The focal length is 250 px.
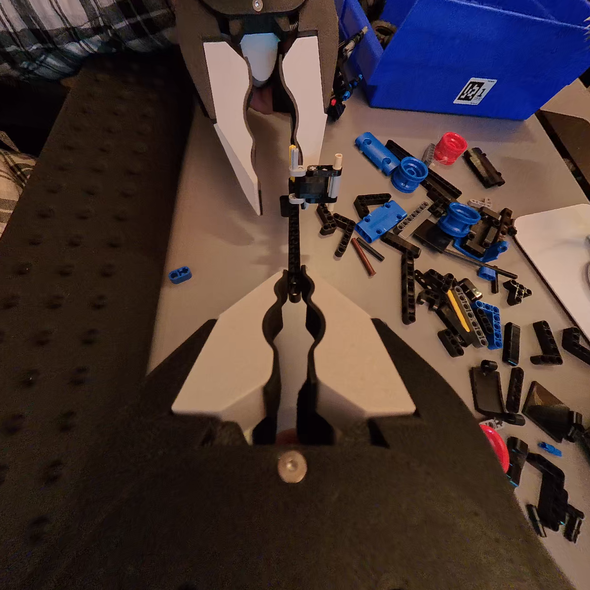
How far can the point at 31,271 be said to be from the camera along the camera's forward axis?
0.499 feet

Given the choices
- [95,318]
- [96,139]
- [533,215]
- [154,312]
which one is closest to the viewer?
[95,318]

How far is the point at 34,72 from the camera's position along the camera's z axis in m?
0.248

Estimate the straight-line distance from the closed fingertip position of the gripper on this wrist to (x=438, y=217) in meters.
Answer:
0.200

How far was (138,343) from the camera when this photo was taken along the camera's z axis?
155 millimetres

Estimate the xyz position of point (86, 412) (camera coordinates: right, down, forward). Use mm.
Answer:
(-110, 62, 131)

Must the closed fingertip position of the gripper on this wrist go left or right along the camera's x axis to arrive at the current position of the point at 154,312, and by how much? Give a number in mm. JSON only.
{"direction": "left", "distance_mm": 97}

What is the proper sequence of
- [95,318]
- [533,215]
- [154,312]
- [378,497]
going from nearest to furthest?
1. [378,497]
2. [95,318]
3. [154,312]
4. [533,215]

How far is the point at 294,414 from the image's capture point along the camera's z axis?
0.167m

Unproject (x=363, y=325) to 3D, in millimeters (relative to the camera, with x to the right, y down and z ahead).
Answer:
(26, 11, 92)

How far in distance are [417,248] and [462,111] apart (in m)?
0.266

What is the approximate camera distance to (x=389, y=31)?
14.06 inches

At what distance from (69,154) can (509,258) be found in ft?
1.341

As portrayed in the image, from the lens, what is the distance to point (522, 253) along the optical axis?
26.6 centimetres

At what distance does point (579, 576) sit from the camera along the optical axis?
159mm

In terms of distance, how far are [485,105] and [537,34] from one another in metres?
0.079

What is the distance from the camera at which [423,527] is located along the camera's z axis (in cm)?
4.2

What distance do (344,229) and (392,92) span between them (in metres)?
0.211

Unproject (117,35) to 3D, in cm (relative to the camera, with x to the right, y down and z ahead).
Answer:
(-16.3, -23.9, 22.7)

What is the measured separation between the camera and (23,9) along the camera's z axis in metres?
0.201

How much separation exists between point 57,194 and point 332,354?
8.72 inches

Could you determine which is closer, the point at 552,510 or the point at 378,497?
the point at 378,497

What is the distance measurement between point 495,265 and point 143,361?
0.315 m

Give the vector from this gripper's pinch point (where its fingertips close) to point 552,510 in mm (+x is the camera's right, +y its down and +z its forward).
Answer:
(171, 159, 12)

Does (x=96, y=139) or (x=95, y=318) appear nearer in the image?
(x=95, y=318)

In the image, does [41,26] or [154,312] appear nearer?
[154,312]

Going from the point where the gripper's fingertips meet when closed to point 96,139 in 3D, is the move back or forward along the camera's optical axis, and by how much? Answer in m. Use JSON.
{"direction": "forward", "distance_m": 0.046}
